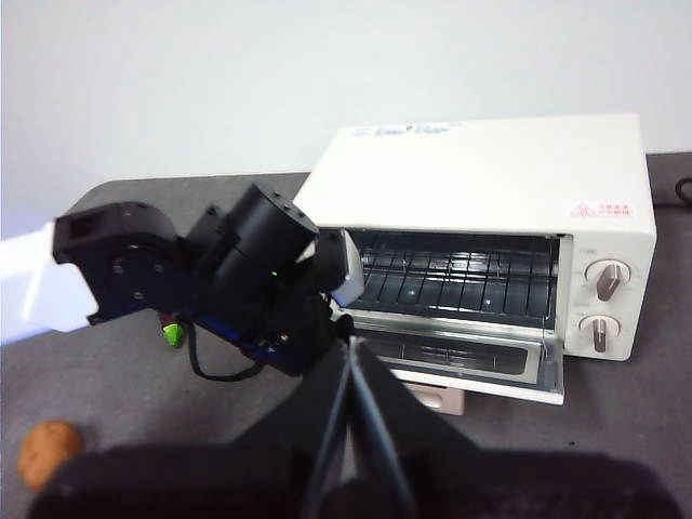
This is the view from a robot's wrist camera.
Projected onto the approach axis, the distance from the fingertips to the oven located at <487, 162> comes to 41.0 centimetres.
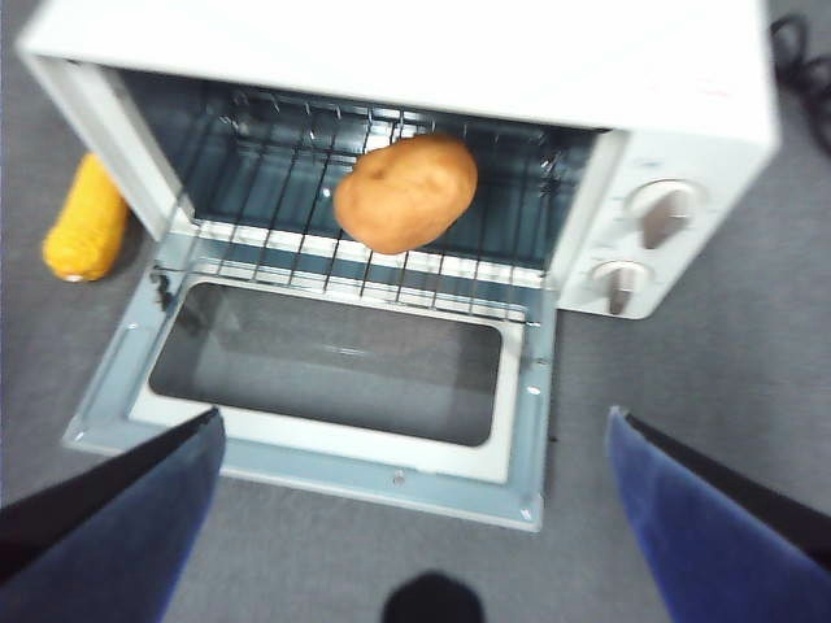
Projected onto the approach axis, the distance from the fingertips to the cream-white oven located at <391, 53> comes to 19.0 centimetres.
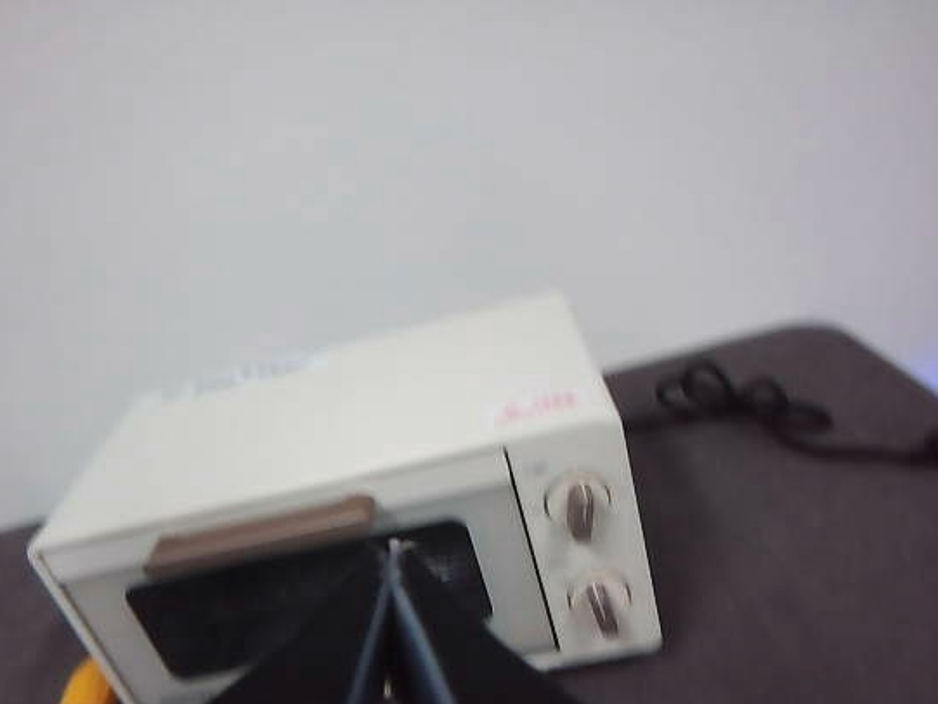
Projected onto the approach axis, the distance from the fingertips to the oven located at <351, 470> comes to 28.7 centimetres.
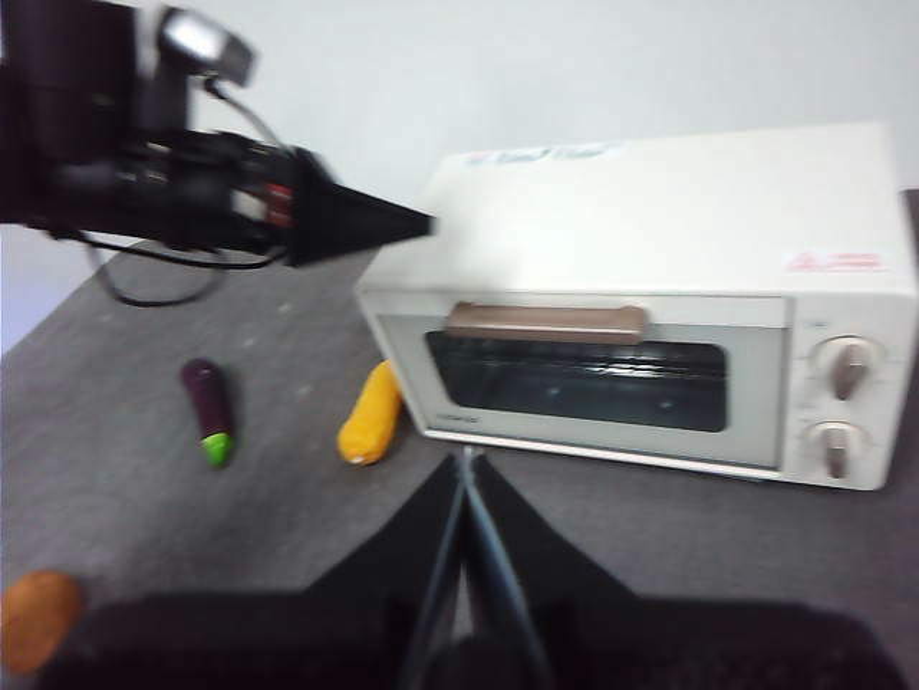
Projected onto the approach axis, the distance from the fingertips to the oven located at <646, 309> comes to 27.1 centimetres.
